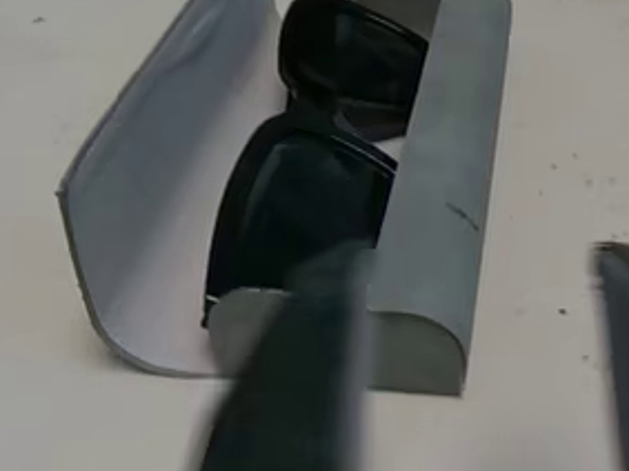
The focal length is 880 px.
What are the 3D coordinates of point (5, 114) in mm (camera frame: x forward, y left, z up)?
(308, 105, 42)

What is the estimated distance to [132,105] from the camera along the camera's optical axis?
20.6 centimetres

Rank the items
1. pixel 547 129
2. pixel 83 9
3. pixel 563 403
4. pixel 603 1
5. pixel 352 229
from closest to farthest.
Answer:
pixel 563 403
pixel 352 229
pixel 547 129
pixel 603 1
pixel 83 9

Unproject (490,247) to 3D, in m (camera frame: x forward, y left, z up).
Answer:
(0.219, -0.045, -0.003)

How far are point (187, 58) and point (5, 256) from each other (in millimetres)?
75

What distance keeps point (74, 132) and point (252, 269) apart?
0.12 meters

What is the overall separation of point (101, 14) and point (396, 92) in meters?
0.15

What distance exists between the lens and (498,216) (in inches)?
8.92

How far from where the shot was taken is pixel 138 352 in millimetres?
207

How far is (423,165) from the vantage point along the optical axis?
0.21 meters

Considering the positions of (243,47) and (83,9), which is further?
(83,9)

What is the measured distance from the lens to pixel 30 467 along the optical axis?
0.19 metres

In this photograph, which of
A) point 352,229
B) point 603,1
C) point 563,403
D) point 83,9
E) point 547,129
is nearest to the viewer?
point 563,403

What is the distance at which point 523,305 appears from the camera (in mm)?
203

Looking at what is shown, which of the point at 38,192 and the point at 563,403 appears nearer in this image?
the point at 563,403

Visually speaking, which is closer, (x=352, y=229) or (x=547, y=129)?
(x=352, y=229)

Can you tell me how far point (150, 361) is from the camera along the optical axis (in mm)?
207

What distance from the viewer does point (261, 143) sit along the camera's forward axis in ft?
0.74

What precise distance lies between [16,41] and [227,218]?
18.3cm

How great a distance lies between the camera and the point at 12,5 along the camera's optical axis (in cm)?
37.5

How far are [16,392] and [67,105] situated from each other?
0.12 metres

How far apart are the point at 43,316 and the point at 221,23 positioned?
94mm

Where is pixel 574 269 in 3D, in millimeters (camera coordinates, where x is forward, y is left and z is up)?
(208, -63, -8)
